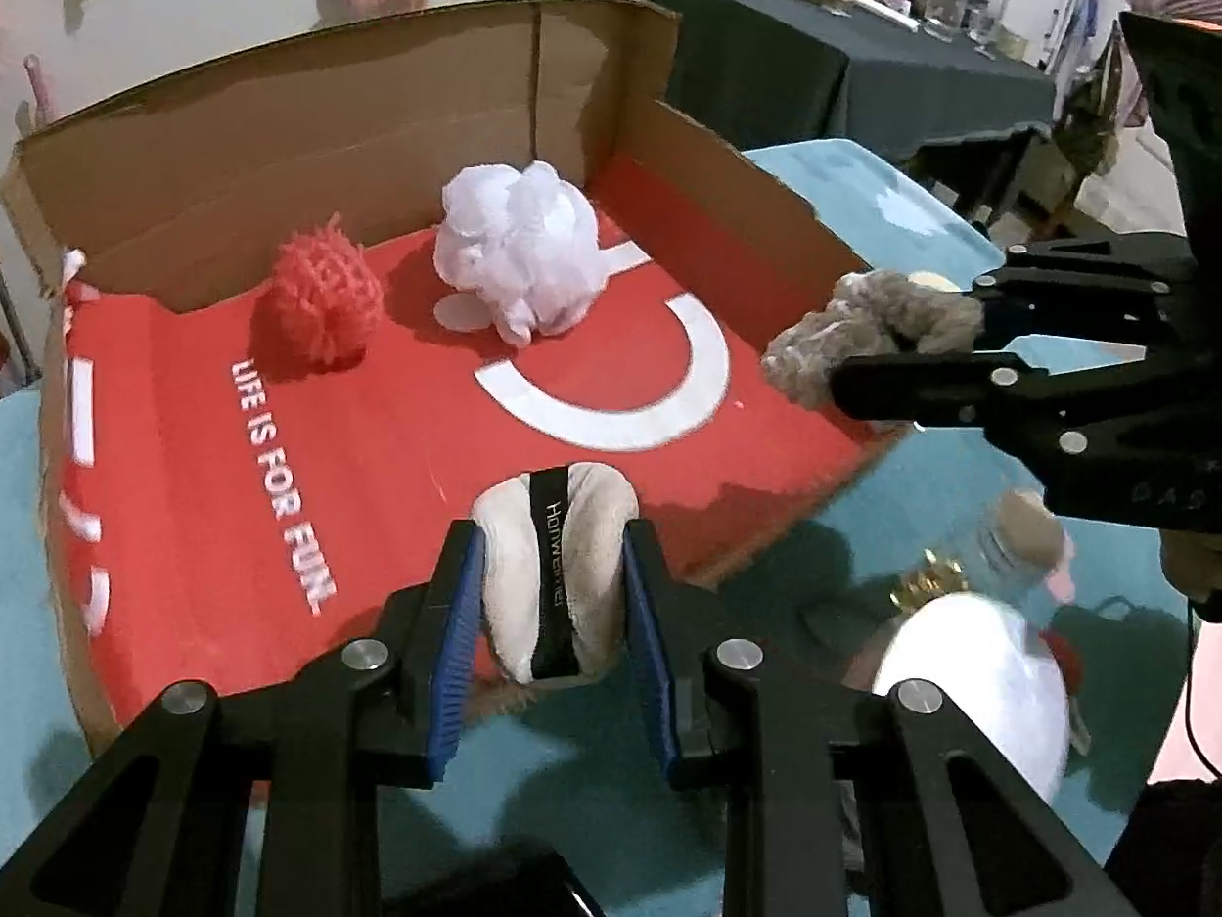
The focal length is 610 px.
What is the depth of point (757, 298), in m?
0.313
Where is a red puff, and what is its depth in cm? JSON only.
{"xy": [327, 297], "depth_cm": 23.8}
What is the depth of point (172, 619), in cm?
17.5
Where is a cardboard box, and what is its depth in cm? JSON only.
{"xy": [180, 186], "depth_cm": 24.6}
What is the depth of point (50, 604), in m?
0.186
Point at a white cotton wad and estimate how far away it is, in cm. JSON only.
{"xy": [517, 235], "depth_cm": 26.1}
